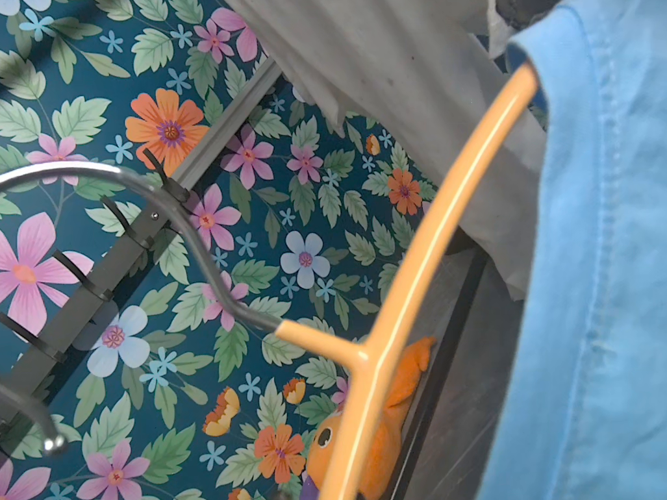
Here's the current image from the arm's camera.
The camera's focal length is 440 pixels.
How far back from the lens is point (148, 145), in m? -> 0.58 m
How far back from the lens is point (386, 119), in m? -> 0.45 m
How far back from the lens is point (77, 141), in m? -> 0.53 m
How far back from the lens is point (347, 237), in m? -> 0.75 m
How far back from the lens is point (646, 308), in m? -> 0.09 m
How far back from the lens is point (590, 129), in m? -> 0.09 m
